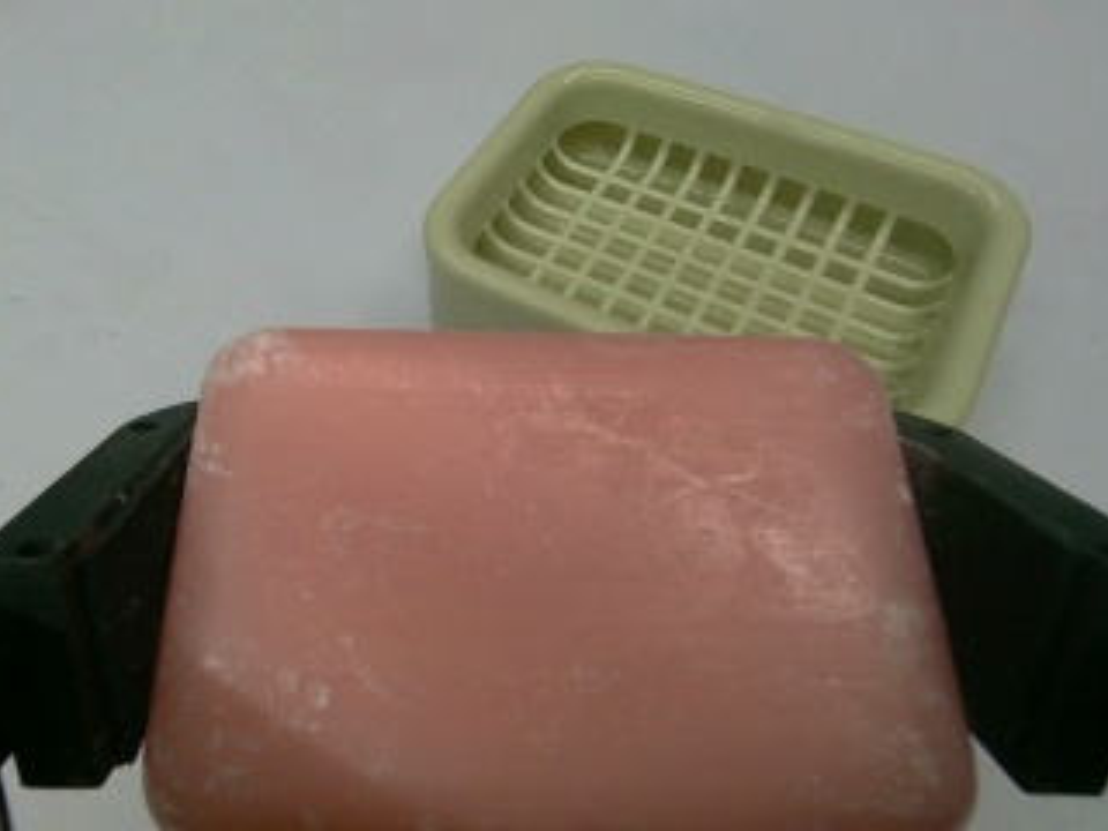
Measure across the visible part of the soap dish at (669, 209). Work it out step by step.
Actual size ≈ 12.3 cm
Edges: (451, 181), (1013, 288)
Size in the image = √((1013 − 451)² + (288 − 181)²) = 572 px
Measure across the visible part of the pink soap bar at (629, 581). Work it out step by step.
Actual size ≈ 7.0 cm
Edges: (174, 581), (929, 581)
Size in the image = 929 − 174 = 755 px
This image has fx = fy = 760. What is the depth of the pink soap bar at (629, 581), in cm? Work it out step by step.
Distance = focal length × actual size ÷ size in the image = 760 × 7.0 ÷ 755 = 7.0 cm
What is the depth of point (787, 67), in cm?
24.2
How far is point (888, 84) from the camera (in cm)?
23.4
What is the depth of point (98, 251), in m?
0.227
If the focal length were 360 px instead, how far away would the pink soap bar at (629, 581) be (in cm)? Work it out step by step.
Distance = focal length × actual size ÷ size in the image = 360 × 7.0 ÷ 755 = 3.3 cm
